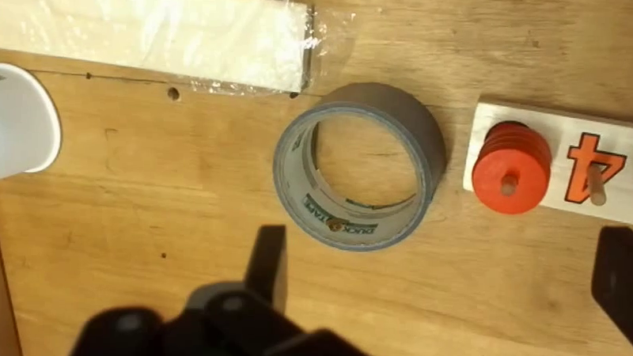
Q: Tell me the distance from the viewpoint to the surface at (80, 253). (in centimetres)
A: 49.7cm
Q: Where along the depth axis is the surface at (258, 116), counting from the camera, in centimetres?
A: 38.7cm
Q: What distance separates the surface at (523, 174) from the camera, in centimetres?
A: 28.6cm
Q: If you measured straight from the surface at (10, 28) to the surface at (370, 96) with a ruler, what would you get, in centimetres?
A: 26.4cm
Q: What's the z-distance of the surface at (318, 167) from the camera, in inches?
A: 15.4in
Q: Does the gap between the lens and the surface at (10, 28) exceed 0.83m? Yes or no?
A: No
